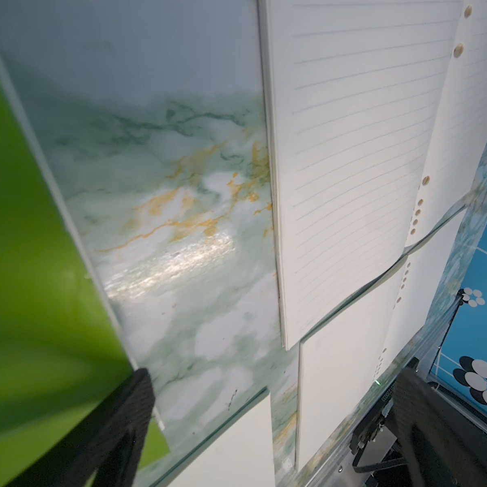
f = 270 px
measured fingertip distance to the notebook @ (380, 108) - 0.138 m
